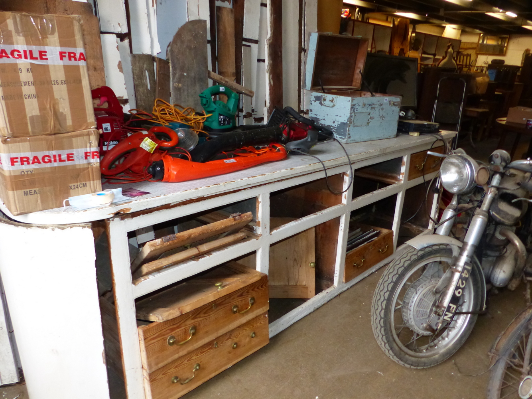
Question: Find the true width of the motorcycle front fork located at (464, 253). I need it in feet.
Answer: The breadth of the motorcycle front fork located at (464, 253) is about 0.6 ft.

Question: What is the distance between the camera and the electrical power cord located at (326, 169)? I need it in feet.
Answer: The depth of the electrical power cord located at (326, 169) is 8.6 ft.

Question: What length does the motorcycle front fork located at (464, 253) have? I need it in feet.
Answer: The real-world length of the motorcycle front fork located at (464, 253) comes to approximately 2.5 ft.

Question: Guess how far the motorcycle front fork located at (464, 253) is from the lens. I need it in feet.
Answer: Seen from the camera, the motorcycle front fork located at (464, 253) lies at a depth of 7.6 ft.

